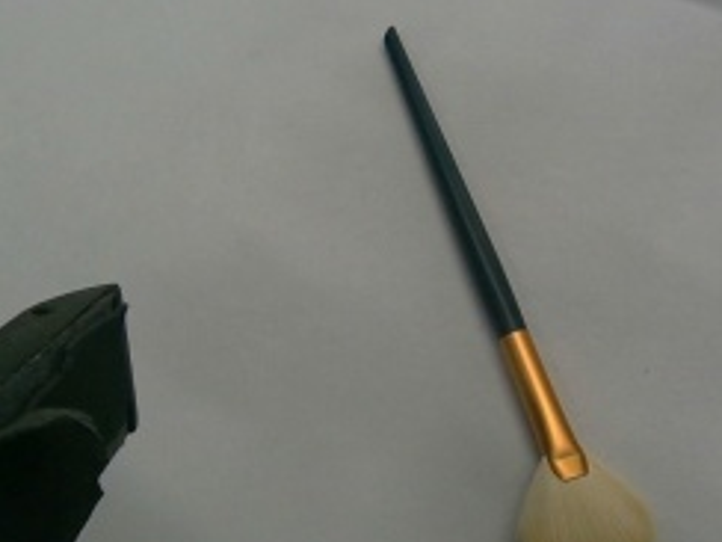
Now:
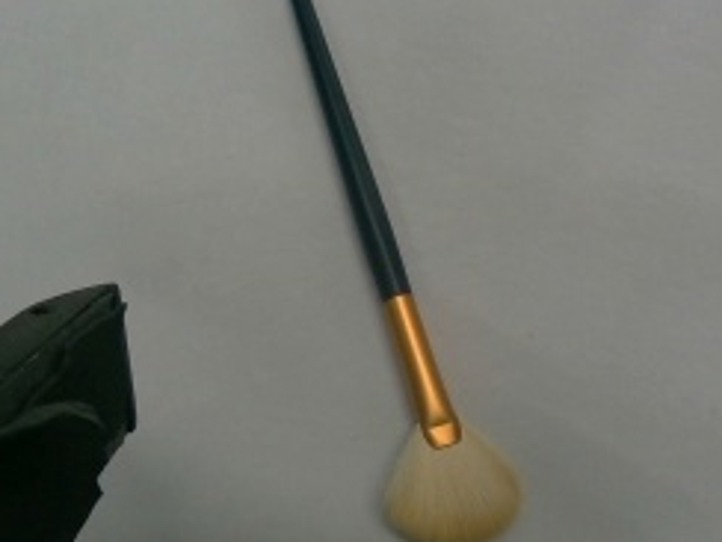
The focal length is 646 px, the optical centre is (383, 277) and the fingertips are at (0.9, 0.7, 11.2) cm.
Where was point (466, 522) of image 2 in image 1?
out of view
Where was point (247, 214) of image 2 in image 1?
[360, 259]
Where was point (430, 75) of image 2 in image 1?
[527, 131]
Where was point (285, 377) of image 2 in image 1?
[406, 412]
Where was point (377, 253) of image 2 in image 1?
[490, 292]
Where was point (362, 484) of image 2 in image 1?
[490, 519]
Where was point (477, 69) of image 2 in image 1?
[571, 125]
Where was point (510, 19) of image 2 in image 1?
[598, 81]
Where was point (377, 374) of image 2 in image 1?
[497, 409]
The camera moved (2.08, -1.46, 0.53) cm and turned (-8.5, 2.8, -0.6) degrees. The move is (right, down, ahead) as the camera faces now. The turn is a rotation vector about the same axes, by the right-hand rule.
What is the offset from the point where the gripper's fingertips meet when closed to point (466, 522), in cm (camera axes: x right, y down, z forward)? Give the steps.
Match in image 1: out of view, so can't triangulate
Estimated depth ≈ 14.1 cm
Right of the camera = (x - centre x) * depth / focal length = (466 - 383) * 14.1 / 646 = 1.8 cm
Down from the camera = (y - centre y) * depth / focal length = (522 - 277) * 14.1 / 646 = 5.3 cm
Offset = (right, down, depth) - fingertips = (1.8, 5.3, 14.1) - (0.9, 0.7, 11.2) = (0.9, 4.6, 2.9) cm
Between the fingers? no
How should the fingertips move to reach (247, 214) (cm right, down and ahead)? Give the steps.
Match in image 1: (360, 259)
Lens distortion: small
With the camera's turn undone = (360, 259) rotated by (8.5, -2.8, 0.6) degrees = (328, 161)
Shift in x = 328 - 247 = 81 px
Pixels from centre = 328 - 383 = -55 px
Depth = (focal length * move right - pixels from centre * move ahead) / shift = (646 * 2.08 - (-55) * 0.53) / 81 = (1343.68 - (-29.15)) / 81 = 1372.83 / 81 = 16.9 cm
Right of the camera = (x - centre x) * depth / focal length = (247 - 383) * 16.9 / 646 = -3.6 cm
Down from the camera = (y - centre y) * depth / focal length = (214 - 277) * 16.9 / 646 = -1.6 cm
Offset = (right, down, depth) - fingertips = (-3.6, -1.6, 16.9) - (0.9, 0.7, 11.2) = (-4.5, -2.3, 5.7) cm
Between the fingers? no
